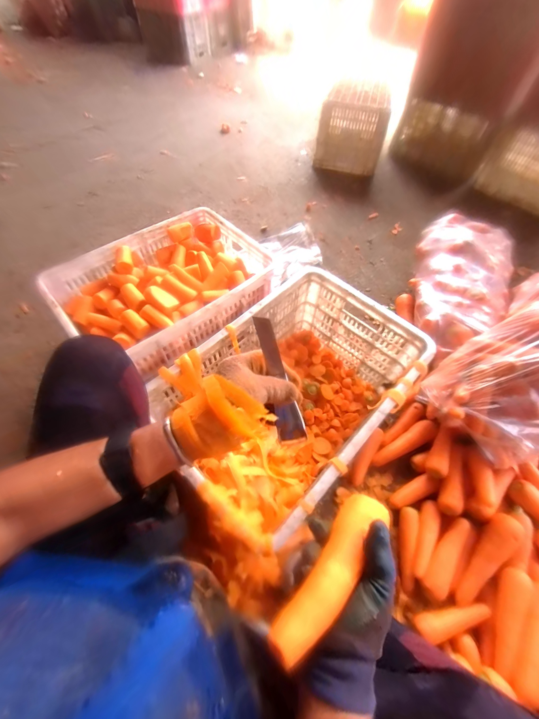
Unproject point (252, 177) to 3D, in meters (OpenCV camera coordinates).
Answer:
(-0.086, -0.912, 1.424)

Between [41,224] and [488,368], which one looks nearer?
[488,368]

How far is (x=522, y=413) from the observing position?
1.988 ft

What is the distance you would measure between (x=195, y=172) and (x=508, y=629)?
1927mm

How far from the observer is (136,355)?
24.28 inches

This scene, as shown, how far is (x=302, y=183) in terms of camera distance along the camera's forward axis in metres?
1.471

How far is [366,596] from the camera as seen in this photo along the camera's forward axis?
0.912ft

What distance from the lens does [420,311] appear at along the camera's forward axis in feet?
2.723

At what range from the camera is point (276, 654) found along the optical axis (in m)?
0.246

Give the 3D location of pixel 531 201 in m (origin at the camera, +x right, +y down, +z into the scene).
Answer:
(1.234, -0.745, 1.339)

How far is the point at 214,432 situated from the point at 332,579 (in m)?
0.187

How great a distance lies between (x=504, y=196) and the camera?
138.2cm

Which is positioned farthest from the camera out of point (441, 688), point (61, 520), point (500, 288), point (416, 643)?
point (500, 288)

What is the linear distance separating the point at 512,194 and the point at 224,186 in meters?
1.391

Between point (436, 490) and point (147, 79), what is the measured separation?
2.950 metres

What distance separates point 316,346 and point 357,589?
2.070 ft

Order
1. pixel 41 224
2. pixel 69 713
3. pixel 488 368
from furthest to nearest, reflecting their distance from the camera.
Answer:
1. pixel 41 224
2. pixel 488 368
3. pixel 69 713

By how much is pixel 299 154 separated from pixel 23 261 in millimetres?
1474

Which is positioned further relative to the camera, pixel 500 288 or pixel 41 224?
pixel 41 224

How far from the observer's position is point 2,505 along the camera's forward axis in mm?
243

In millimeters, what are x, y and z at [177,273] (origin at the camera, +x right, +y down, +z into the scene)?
(-238, -220, 730)

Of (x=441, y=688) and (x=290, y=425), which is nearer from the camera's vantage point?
(x=441, y=688)

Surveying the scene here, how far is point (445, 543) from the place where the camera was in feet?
2.026
